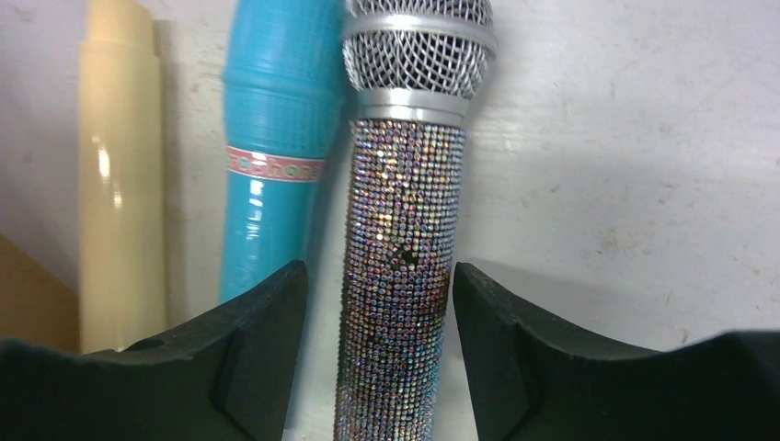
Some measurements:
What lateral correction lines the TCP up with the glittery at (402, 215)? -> 0.8 centimetres to the right.
